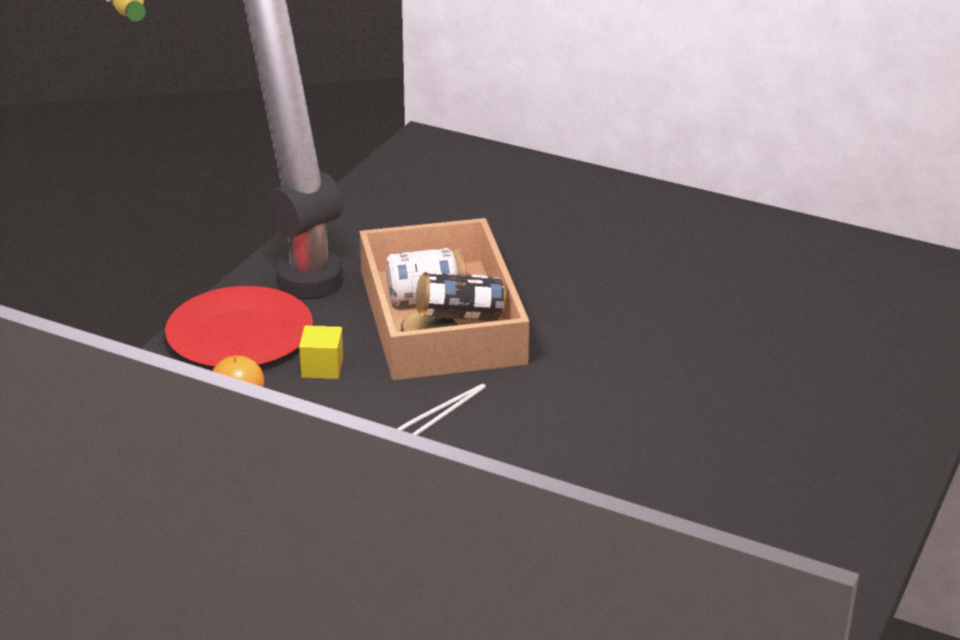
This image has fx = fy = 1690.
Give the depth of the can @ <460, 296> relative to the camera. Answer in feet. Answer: It's about 8.1 ft away.
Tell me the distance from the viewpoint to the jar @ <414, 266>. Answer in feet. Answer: Maybe 8.4 ft.
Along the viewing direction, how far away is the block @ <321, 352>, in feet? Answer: The depth is 7.9 ft.
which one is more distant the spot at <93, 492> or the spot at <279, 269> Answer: Farther: the spot at <279, 269>
